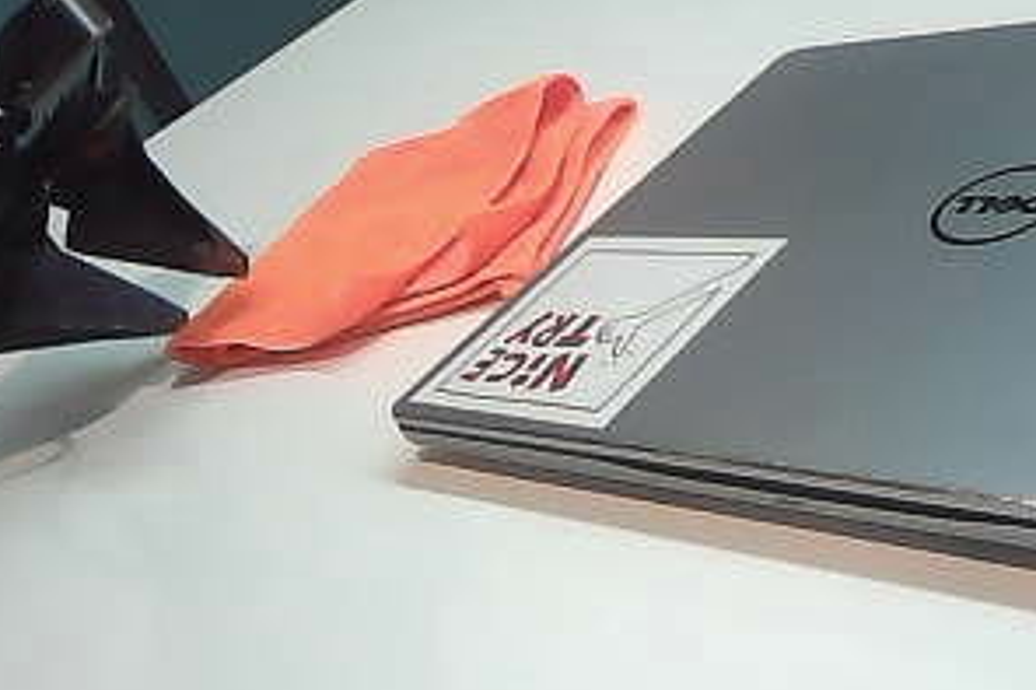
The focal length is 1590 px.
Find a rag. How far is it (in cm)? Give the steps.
Position in the image: (421, 222)
Opposite edges: (170, 344), (624, 141)
Apparent size = sqrt((624 - 170)**2 + (344 - 141)**2) = 497 px
Real size ~ 20.2 cm
Depth = focal length * real size / apparent size = 1590 * 20.2 / 497 = 64.6 cm
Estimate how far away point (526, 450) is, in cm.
44.7
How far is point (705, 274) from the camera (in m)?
0.477
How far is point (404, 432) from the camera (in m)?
0.490
